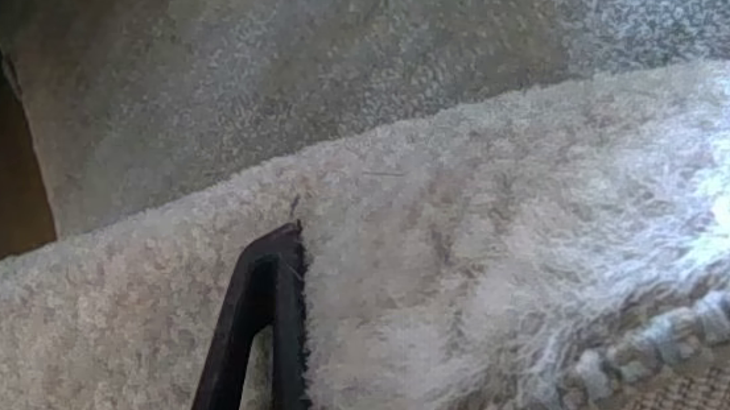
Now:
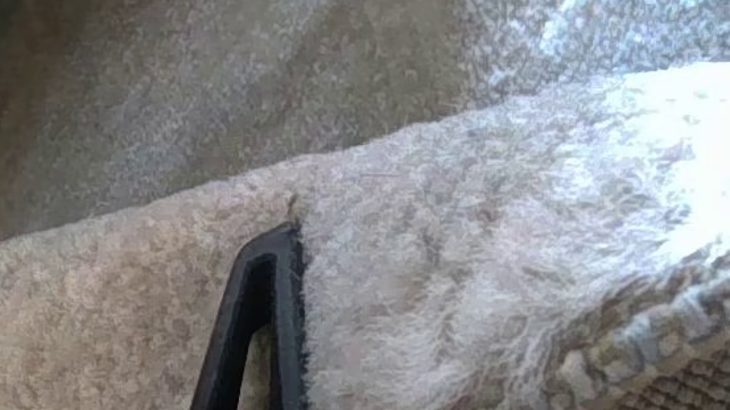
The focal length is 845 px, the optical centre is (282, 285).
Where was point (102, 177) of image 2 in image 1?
[183, 85]
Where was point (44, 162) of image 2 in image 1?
[118, 77]
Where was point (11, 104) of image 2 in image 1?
[76, 24]
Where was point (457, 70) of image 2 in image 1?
out of view
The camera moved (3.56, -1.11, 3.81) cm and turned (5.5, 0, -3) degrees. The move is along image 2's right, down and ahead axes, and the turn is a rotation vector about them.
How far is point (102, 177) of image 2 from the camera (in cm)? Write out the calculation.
In image 1: (183, 85)
Lens distortion: small
With the camera's turn undone = (183, 85) rotated by (-5.5, 0, 3) degrees = (193, 164)
Disparity in x = 193 - 102 = 91 px
Pixels from centre = 193 - 282 = -89 px
Depth = (focal length * move right - pixels from centre * move ahead) / disparity = (845 * 3.56 - (-89) * 3.81) / 91 = (3008.2 - (-339.09)) / 91 = 3347.29 / 91 = 36.8 cm
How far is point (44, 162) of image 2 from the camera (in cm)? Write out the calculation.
In image 1: (118, 77)
Lens distortion: small
With the camera's turn undone = (118, 77) rotated by (-5.5, 0, 3) degrees = (130, 153)
Disparity in x = 130 - 44 = 86 px
Pixels from centre = 130 - 282 = -152 px
Depth = (focal length * move right - pixels from centre * move ahead) / disparity = (845 * 3.56 - (-152) * 3.81) / 86 = (3008.2 - (-579.12)) / 86 = 3587.32 / 86 = 41.7 cm
